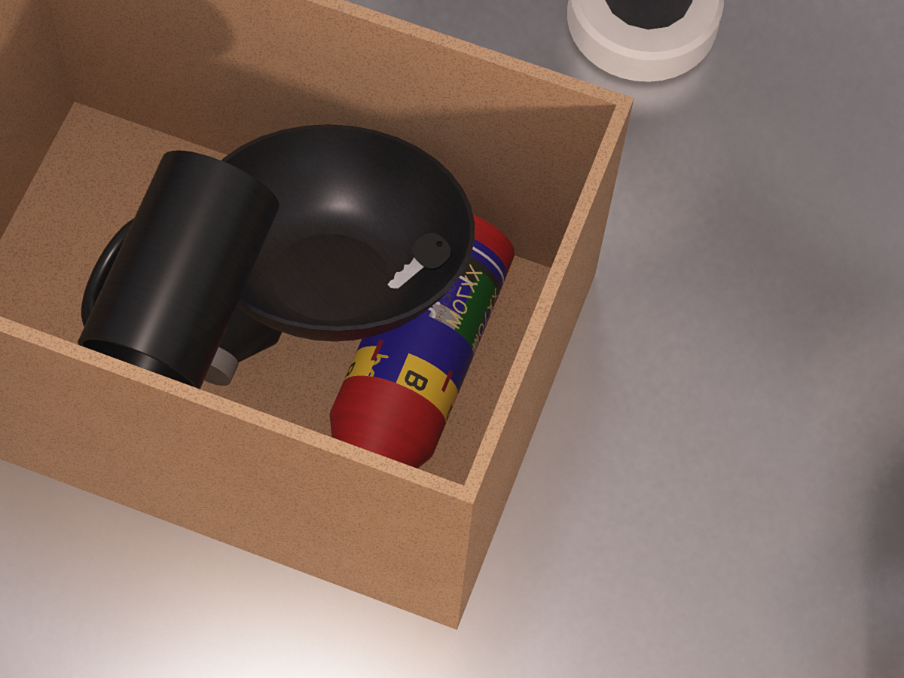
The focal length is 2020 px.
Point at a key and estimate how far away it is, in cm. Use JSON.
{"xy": [423, 258], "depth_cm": 119.1}
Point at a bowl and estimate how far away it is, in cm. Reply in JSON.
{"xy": [349, 230], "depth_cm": 123.9}
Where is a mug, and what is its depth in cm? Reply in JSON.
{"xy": [178, 267], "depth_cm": 107.2}
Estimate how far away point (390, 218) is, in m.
1.237
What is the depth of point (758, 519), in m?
1.264
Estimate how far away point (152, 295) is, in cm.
106.6
